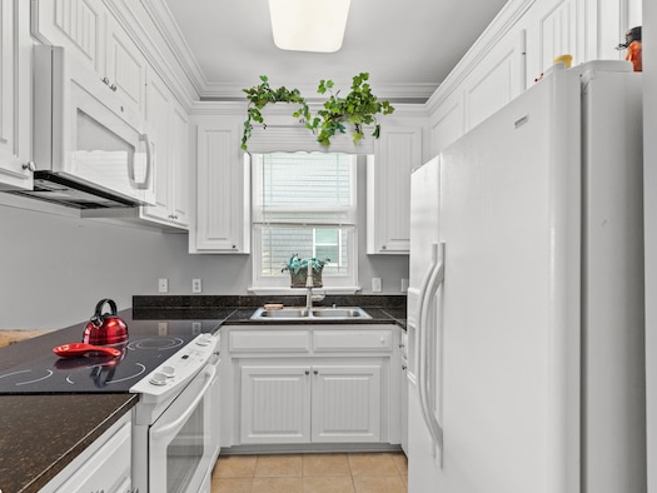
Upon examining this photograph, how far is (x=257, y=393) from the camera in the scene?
8.35ft

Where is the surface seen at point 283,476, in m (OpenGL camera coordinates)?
(-0.26, -1.30, -2.35)

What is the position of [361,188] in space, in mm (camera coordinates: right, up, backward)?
(252, 456, -3306)

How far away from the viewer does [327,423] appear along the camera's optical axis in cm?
257

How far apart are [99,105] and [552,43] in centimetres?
168

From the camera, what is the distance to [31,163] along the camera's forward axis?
3.90ft

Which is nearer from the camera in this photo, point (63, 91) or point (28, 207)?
point (63, 91)

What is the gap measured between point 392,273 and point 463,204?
218cm

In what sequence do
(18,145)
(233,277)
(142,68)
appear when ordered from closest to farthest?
(18,145) < (142,68) < (233,277)

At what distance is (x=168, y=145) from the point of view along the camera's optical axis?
2.45m

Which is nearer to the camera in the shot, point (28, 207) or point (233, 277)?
point (28, 207)

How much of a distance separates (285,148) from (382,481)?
85.1 inches

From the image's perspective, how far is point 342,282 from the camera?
129 inches

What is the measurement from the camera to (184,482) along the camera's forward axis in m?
1.53

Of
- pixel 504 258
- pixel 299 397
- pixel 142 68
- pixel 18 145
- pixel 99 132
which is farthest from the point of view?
pixel 299 397

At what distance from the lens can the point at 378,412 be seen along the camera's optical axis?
8.50 ft

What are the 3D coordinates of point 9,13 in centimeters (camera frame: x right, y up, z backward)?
(-86, 63, -110)

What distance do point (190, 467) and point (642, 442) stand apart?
1.51 metres

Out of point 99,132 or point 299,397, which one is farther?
point 299,397

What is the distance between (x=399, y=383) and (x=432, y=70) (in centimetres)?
212

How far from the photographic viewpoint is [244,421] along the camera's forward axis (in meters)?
2.53

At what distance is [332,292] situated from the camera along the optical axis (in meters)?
3.20

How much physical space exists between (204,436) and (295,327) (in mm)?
853
